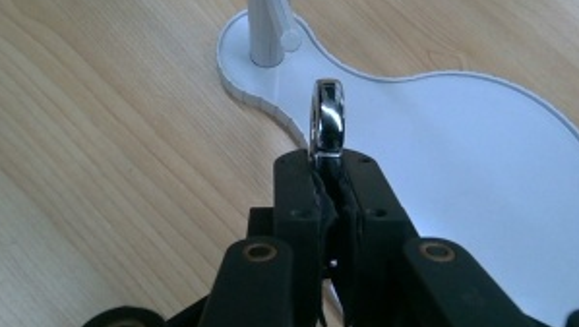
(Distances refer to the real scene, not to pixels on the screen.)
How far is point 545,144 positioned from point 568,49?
0.247ft

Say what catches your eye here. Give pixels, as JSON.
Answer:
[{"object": "shiny chrome ring", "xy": [326, 118]}]

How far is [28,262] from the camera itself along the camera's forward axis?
8.69 inches

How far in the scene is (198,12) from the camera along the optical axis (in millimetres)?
259

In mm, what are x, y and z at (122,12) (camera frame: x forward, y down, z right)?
(257, -93, -103)

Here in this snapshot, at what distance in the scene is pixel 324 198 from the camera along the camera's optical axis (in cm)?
9.7

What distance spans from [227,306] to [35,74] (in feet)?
0.800

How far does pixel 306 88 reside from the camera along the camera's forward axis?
238 mm

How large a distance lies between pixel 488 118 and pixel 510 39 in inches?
2.55

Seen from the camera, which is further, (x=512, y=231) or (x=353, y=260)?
(x=512, y=231)

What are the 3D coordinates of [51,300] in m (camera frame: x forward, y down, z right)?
(0.217, 0.071, -0.124)

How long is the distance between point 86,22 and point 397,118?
196 mm

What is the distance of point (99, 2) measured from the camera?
0.845 ft

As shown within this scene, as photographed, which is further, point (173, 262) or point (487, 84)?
point (487, 84)

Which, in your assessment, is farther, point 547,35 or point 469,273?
point 547,35

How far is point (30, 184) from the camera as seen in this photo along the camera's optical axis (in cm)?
23.0

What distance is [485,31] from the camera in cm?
26.7

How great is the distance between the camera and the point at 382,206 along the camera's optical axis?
0.083m
